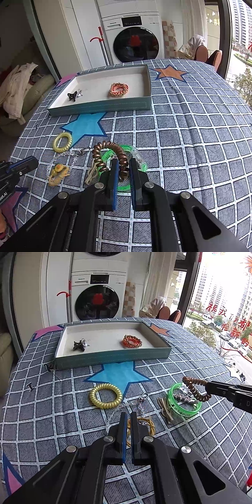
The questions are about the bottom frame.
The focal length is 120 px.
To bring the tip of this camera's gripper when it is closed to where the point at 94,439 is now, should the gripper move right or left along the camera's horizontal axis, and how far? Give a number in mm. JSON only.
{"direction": "left", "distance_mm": 48}

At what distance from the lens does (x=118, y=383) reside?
0.235 metres

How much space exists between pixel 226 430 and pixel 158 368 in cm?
22.3

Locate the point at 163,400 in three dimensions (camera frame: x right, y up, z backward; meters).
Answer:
(0.070, -0.042, -0.214)

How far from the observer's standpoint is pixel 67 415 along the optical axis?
171mm

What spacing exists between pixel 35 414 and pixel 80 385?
0.349 ft

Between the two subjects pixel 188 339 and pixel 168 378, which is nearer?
pixel 168 378

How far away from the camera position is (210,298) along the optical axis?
2.341ft

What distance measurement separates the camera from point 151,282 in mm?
996

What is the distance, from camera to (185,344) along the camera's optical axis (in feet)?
1.394

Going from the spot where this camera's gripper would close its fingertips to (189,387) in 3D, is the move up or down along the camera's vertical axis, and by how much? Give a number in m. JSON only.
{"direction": "up", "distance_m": 0.028}

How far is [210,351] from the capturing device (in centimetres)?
43.3

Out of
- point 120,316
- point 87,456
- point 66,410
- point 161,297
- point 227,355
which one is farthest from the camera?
point 120,316

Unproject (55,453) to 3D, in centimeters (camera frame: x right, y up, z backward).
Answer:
(-10.4, -10.7, -12.5)

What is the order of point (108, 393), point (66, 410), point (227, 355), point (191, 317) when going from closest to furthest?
point (66, 410) < point (108, 393) < point (227, 355) < point (191, 317)

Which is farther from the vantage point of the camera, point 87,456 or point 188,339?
point 188,339

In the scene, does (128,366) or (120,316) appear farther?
(120,316)

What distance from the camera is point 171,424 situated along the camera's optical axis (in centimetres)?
18.1

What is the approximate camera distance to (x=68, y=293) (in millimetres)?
760

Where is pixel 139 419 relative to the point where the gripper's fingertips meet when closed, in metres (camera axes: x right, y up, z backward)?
(0.018, -0.023, -0.052)

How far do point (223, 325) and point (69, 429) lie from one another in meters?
1.225

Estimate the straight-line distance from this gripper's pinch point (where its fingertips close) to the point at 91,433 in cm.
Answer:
7.3

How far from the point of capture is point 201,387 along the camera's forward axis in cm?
25.6

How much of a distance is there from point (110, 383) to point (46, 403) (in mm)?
133

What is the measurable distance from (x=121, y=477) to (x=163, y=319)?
109.8cm

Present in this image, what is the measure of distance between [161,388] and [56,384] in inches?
8.47

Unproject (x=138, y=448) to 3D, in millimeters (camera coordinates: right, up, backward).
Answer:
(8, -46, -68)
